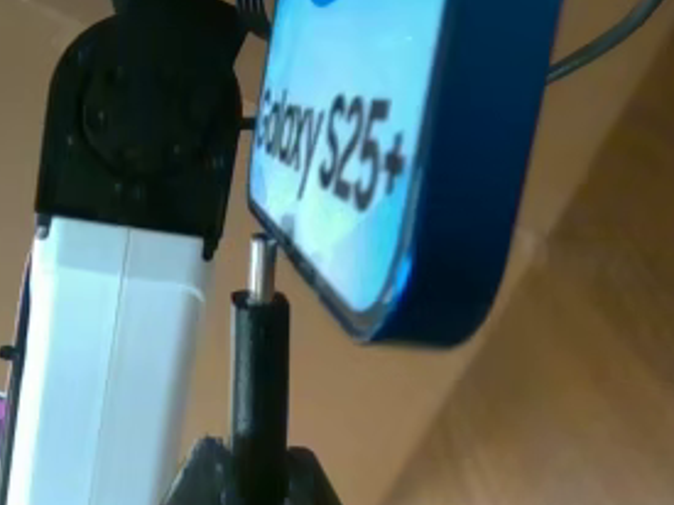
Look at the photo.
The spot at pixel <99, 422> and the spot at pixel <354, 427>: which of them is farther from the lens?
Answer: The spot at pixel <354, 427>.
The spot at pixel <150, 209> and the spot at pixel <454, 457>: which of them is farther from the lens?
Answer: The spot at pixel <454, 457>.
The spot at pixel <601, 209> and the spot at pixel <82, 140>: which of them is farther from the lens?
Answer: The spot at pixel <601, 209>.
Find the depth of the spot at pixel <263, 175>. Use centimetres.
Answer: Approx. 10.3 cm.
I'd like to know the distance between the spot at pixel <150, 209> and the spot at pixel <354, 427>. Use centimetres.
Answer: Approx. 68.7 cm.
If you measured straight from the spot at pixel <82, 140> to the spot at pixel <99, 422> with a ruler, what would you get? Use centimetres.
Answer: Approx. 9.2 cm.
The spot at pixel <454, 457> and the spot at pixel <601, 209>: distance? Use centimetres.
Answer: Approx. 28.4 cm.
